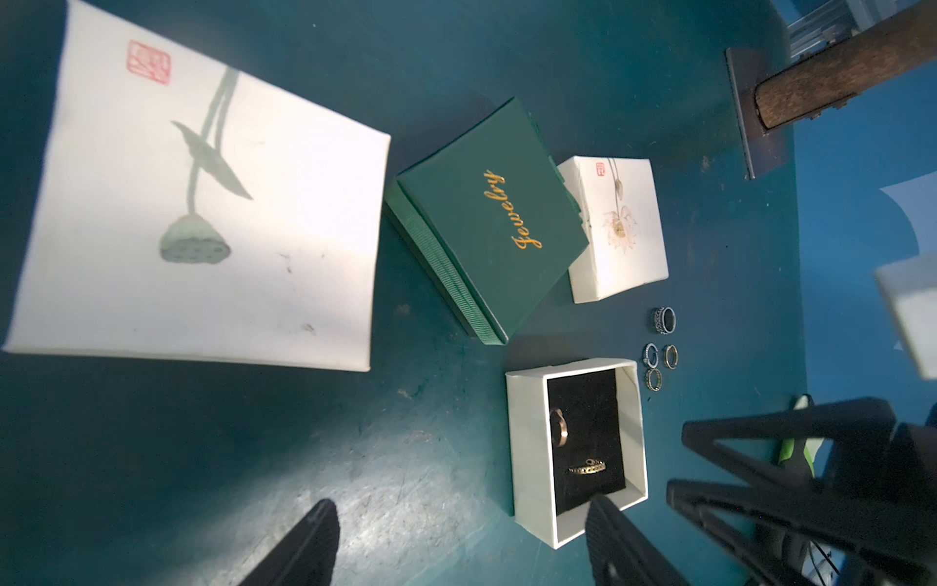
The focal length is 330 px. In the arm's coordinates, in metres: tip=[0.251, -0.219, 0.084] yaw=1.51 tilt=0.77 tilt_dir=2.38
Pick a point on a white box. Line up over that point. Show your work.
White box: at (622, 261)
Going straight down, the gripper lands at: (383, 434)
Error right in the picture ~ 0.155 m
Error up in the picture ~ 0.092 m
Picture right, in the arm's axes = (cos(yaw), sin(yaw)) = (cos(1.51), sin(1.51)) = (0.061, 0.998)
Picture up, in the arm's axes = (-sin(yaw), cos(yaw)) = (-0.998, 0.061)
Move = error right * picture right + error up * picture up = 0.155 * (0.061, 0.998) + 0.092 * (-0.998, 0.061) = (-0.082, 0.160) m
Target = tip + move = (0.251, -0.219) + (-0.082, 0.160) = (0.169, -0.059) m
Distance to move = sqrt((-0.082)**2 + 0.160**2) = 0.180 m
Lined up before moving (within 0.02 m)? 0.180 >= 0.02, so no
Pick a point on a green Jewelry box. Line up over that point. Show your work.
Green Jewelry box: at (483, 208)
Going straight down, the gripper lands at: (383, 434)
Error right in the picture ~ 0.033 m
Error up in the picture ~ 0.098 m
Picture right, in the arm's axes = (cos(yaw), sin(yaw)) = (cos(1.51), sin(1.51)) = (0.061, 0.998)
Picture up, in the arm's axes = (-sin(yaw), cos(yaw)) = (-0.998, 0.061)
Move = error right * picture right + error up * picture up = 0.033 * (0.061, 0.998) + 0.098 * (-0.998, 0.061) = (-0.096, 0.039) m
Target = tip + move = (0.251, -0.219) + (-0.096, 0.039) = (0.155, -0.180) m
Distance to move = sqrt((-0.096)**2 + 0.039**2) = 0.104 m
Lined up before moving (within 0.02 m)? 0.104 >= 0.02, so no
